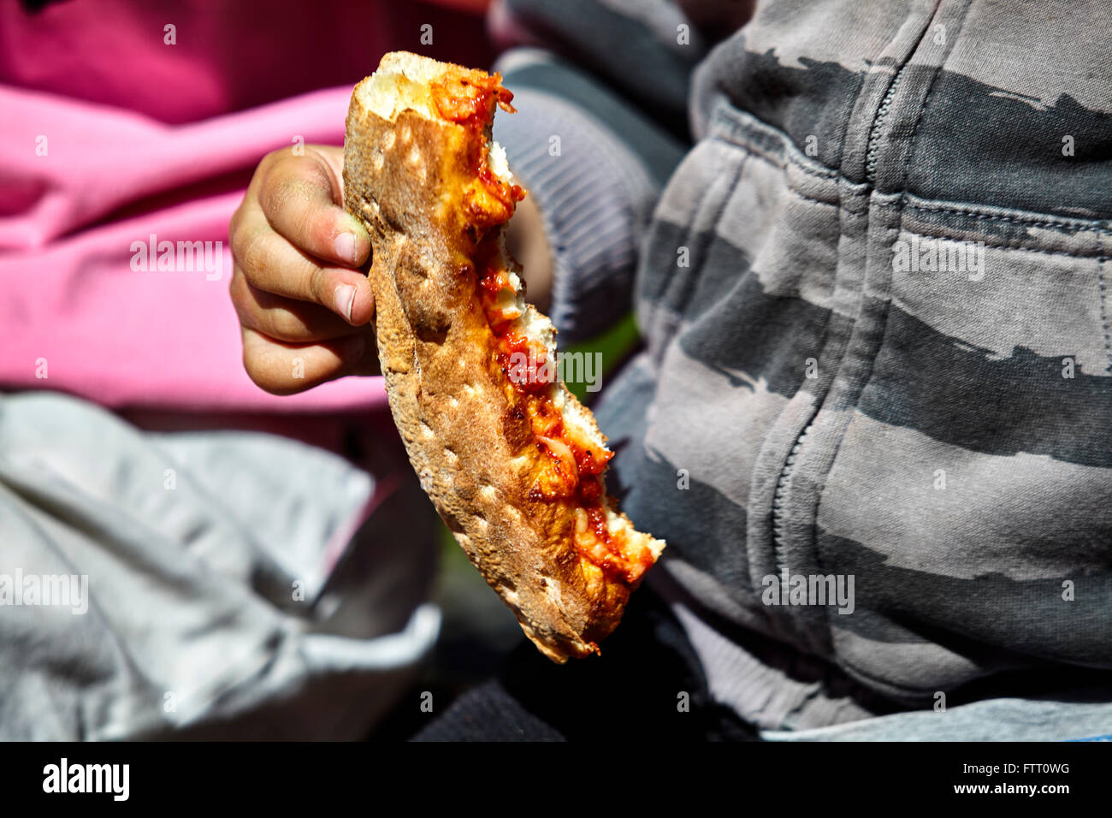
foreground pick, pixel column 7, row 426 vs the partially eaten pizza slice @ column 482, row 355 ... partially eaten pizza slice @ column 482, row 355
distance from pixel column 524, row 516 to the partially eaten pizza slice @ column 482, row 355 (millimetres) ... 41
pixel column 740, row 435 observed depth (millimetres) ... 302
